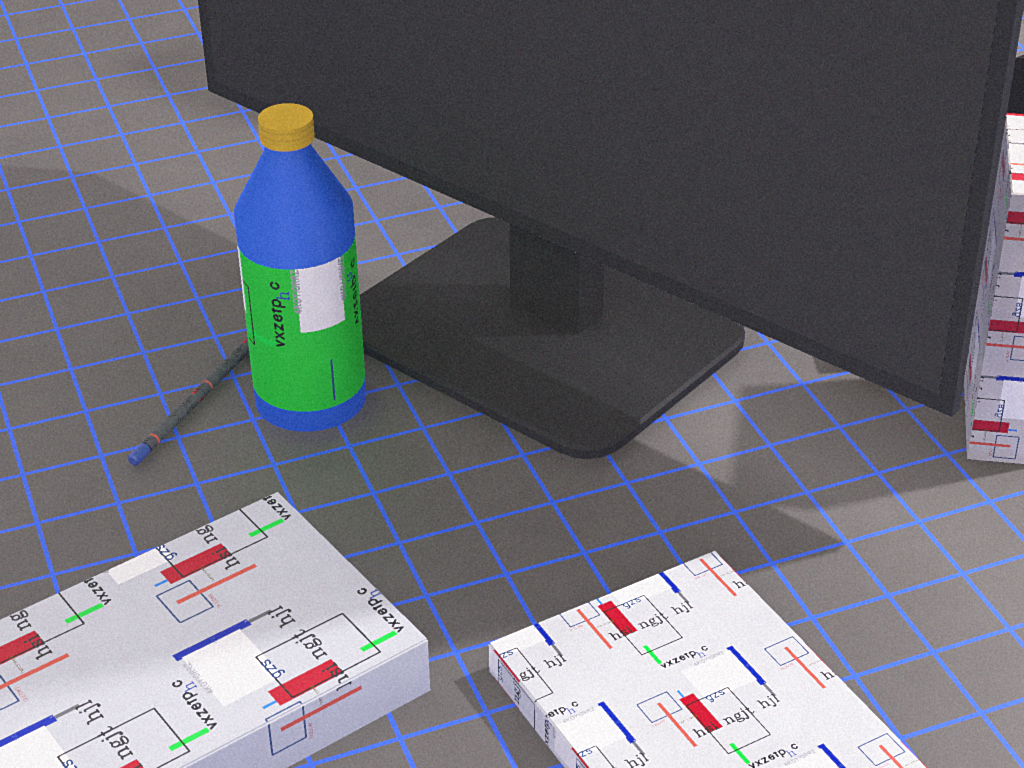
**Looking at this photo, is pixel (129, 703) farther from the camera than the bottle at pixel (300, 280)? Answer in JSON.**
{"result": false}

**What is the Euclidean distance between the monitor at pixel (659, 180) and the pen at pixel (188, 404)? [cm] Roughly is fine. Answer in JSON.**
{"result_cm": 31}

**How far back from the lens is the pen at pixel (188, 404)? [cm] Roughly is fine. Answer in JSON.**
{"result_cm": 117}

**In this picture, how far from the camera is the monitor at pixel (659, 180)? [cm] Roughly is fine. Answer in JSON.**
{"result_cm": 110}

